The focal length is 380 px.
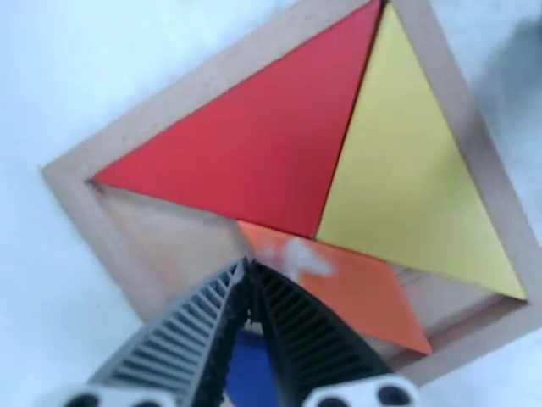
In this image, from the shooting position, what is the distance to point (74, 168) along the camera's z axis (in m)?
0.120

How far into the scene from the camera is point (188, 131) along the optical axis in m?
0.116

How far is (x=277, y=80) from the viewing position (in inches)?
4.46

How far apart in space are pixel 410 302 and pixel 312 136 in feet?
0.215

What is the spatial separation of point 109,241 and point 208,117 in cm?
5.3

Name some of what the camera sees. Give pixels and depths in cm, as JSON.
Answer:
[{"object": "red triangle", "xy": [246, 152], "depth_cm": 11.7}, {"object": "yellow triangle", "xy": [406, 186], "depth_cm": 12.0}]

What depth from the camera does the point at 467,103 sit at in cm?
11.7

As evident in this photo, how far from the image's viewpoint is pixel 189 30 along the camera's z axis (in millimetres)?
117

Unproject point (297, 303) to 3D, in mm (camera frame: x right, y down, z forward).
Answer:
(7, 26, 101)

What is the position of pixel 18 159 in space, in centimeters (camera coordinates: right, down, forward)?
(-8.1, -1.4, 12.3)

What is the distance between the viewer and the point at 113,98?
12.0cm

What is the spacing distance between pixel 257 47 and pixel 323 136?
0.106 feet

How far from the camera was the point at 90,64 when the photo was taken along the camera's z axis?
4.65 inches

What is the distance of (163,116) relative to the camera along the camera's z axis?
0.116 m

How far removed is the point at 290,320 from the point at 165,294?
0.053m
